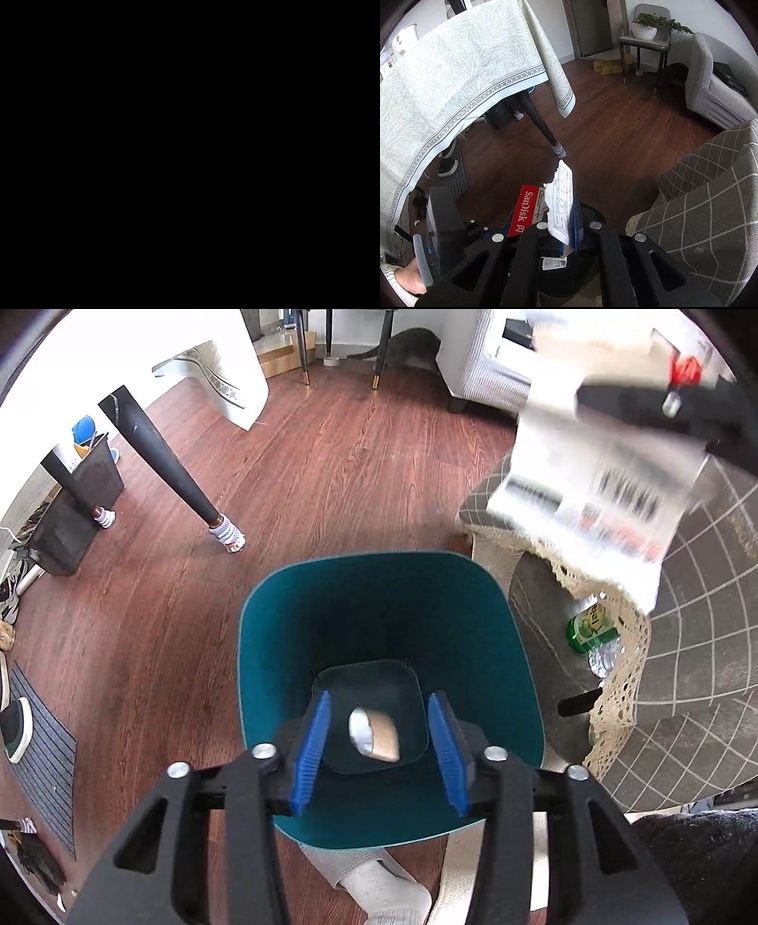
Operator: Can you tell how far the surface at 463,840 is from the camera? (Unit: centimetres) Answer in JSON.
Robot: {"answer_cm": 38.4}
Operator: What is the direct line distance between the surface at 284,782 and the black table leg at 190,489? (Unit: centimetres) Answer in JSON.
Robot: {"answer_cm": 48.5}
Operator: Tell me the distance from the viewpoint to the teal bin at 379,602. (Unit: centimetres) Answer in JSON.
Robot: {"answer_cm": 31.9}
Operator: Where along the depth axis is the surface at 566,439, counting from the camera? (Unit: centimetres) Answer in JSON.
Robot: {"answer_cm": 7.8}
Operator: Is the surface at 284,782 located more distant from the camera compared to the green bottle at 593,631? Answer in JSON.
Robot: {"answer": false}
Operator: Which is further off, the surface at 392,575 or the black table leg at 190,489? Answer in JSON.
Robot: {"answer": "black table leg at 190,489"}
Operator: What depth does the camera see the surface at 326,387 at? (Unit: centimetres) Answer in JSON.
Robot: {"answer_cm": 89.3}
Operator: Between the teal bin at 379,602 and the surface at 309,848, how far is it? (Unit: centimetres) Answer in JSON.
Robot: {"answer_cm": 38.3}
